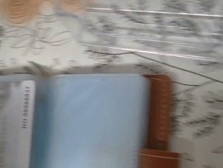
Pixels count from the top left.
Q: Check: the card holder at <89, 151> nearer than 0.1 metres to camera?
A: No.
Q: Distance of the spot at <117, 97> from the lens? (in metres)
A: 0.146 metres.
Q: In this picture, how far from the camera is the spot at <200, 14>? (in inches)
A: 6.1 inches.
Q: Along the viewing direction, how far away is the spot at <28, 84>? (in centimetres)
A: 16.1 centimetres.
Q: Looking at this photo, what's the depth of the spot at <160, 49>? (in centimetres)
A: 15.7 centimetres.
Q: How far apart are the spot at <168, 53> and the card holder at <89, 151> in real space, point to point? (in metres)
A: 0.069 metres.
